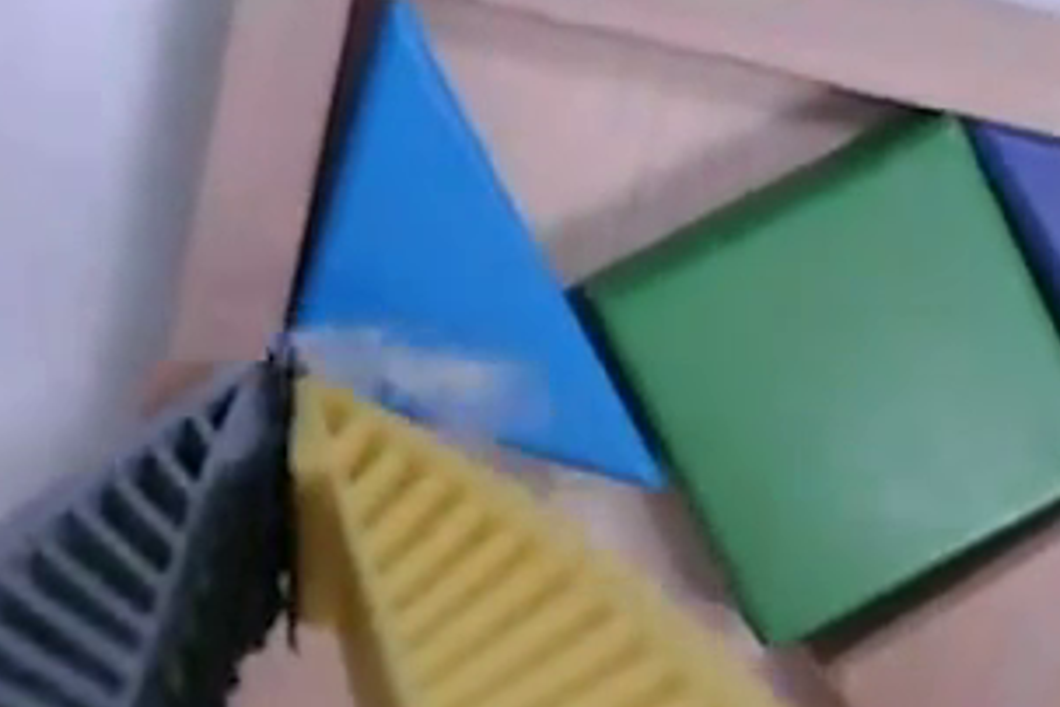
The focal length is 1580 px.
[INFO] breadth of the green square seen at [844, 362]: 3.4 cm.
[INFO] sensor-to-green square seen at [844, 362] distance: 13.4 cm.
